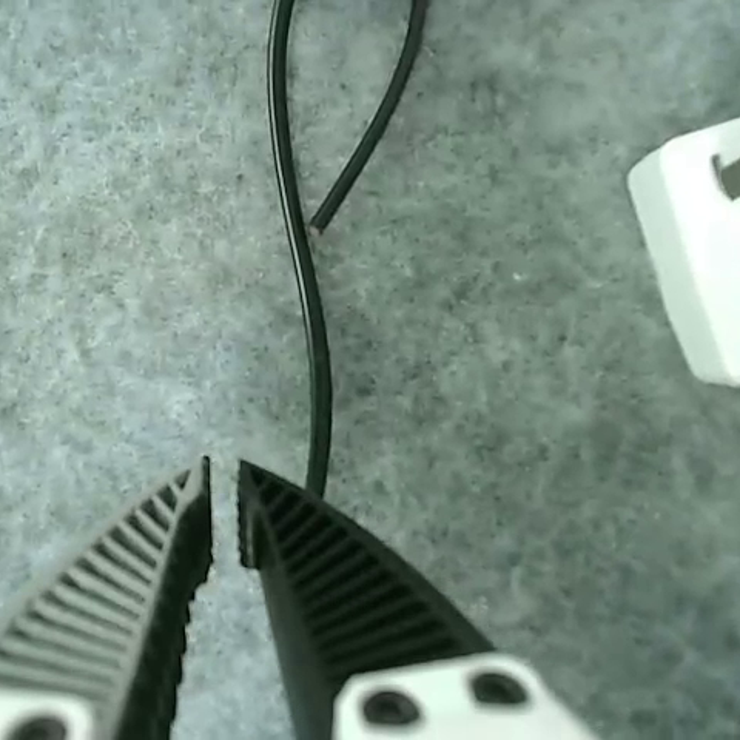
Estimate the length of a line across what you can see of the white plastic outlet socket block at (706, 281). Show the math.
Actual size: about 4.5 cm
Opposite edges: (706, 128), (706, 381)
Size in the image = 381 - 128 = 253 px
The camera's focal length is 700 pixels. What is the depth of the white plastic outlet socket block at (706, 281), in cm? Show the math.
Depth = focal length * actual size / size in the image = 700 * 4.5 / 253 = 12.5 cm
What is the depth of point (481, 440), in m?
0.139
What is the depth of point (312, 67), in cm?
14.4
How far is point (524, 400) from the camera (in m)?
0.138
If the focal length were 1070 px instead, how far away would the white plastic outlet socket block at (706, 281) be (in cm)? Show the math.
Depth = focal length * actual size / size in the image = 1070 * 4.5 / 253 = 19.0 cm
